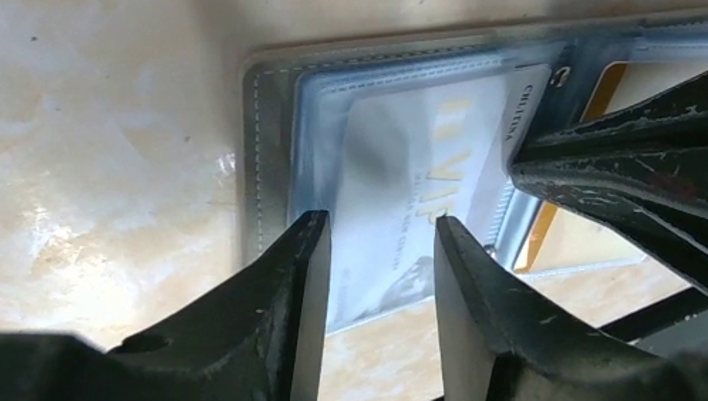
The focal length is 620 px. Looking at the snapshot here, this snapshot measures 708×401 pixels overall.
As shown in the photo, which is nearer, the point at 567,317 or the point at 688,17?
the point at 567,317

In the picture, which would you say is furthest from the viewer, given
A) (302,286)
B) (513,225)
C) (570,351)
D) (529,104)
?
(513,225)

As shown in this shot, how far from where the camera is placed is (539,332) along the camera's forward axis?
0.079 meters

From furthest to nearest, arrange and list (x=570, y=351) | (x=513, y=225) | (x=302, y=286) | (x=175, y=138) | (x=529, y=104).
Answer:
(x=513, y=225) → (x=529, y=104) → (x=175, y=138) → (x=302, y=286) → (x=570, y=351)

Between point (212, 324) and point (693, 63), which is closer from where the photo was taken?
point (212, 324)

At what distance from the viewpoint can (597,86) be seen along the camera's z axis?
15.8 centimetres

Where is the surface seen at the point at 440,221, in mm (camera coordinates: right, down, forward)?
(20, 4, 140)

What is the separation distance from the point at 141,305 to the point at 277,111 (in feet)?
0.231

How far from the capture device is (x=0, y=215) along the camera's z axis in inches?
5.14

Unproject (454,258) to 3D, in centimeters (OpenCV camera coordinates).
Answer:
(1.9, 1.0, 11.4)

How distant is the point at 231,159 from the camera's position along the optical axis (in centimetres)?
14.1

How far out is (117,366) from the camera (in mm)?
42

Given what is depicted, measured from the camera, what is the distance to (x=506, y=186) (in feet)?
0.580

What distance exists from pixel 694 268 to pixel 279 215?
0.103 metres

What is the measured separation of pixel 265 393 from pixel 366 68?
75 millimetres

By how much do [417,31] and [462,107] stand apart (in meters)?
0.024

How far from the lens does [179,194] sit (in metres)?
0.143

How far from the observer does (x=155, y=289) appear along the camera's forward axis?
16.6cm

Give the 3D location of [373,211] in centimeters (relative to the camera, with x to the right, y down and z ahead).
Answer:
(0.5, 0.3, 16.1)

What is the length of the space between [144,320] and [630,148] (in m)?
0.133

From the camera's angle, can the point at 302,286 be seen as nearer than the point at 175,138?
Yes

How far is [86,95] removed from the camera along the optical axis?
0.384ft
